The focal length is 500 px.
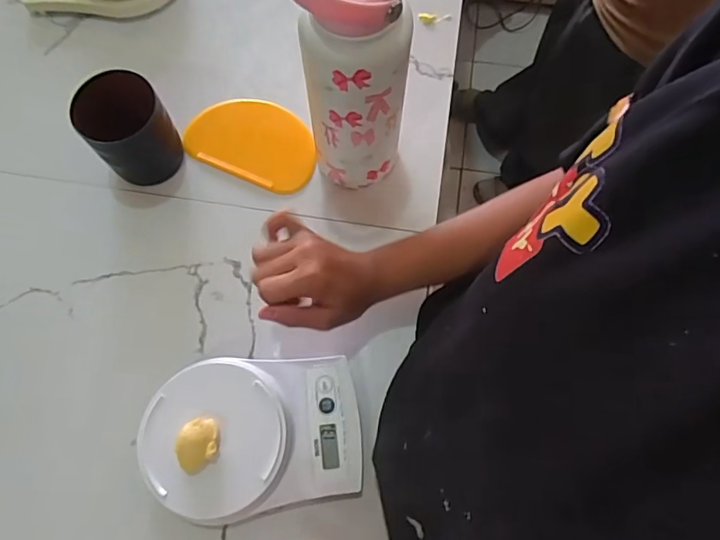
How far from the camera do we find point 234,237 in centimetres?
53.4

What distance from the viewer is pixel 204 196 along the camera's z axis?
1.806 feet

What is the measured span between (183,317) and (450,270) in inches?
10.57

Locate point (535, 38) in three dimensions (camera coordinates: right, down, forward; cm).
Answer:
(58.3, -77.3, 168.8)

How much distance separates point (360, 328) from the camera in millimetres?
500

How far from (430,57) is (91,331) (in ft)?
1.598

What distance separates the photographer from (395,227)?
540mm

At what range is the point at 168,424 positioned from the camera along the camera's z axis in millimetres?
431

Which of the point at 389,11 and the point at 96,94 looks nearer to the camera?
the point at 389,11

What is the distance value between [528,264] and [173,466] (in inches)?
13.76

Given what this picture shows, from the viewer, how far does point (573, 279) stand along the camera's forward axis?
19.6 centimetres

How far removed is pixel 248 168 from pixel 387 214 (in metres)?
0.162

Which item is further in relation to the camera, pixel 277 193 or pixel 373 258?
pixel 277 193

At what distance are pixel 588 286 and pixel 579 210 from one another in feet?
0.099

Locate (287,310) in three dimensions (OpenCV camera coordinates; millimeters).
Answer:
(-59, 33, 406)

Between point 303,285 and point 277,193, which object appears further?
point 277,193

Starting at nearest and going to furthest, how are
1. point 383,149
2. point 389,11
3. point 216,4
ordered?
point 389,11 < point 383,149 < point 216,4

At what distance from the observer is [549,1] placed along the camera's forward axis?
5.485 feet

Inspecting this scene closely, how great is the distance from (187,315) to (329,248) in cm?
18.1

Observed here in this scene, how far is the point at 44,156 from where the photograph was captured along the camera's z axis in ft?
1.845

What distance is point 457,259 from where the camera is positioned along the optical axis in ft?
1.442

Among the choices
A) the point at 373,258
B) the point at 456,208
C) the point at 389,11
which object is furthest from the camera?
the point at 456,208

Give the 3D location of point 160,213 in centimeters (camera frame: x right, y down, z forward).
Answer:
(-21.6, -6.2, 54.5)
